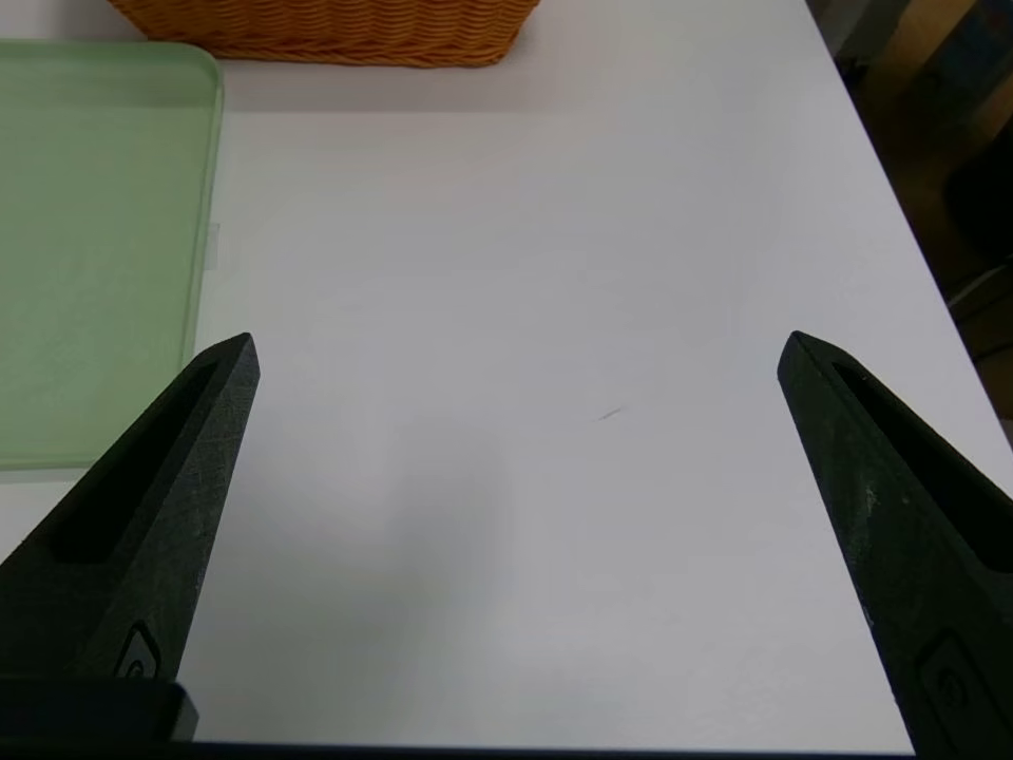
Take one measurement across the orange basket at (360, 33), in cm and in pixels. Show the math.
Actual size ≈ 21.8 cm
Opposite edges: (147, 33), (516, 33)
Apparent size = 516 − 147 = 369 px
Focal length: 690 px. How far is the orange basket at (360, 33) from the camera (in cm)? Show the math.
Depth = focal length × actual size ÷ apparent size = 690 × 21.8 ÷ 369 = 40.8 cm
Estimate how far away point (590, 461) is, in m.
0.315
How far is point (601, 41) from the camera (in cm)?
45.2
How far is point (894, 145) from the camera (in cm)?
153.1
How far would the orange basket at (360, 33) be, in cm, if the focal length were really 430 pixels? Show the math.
Depth = focal length × actual size ÷ apparent size = 430 × 21.8 ÷ 369 = 25.4 cm
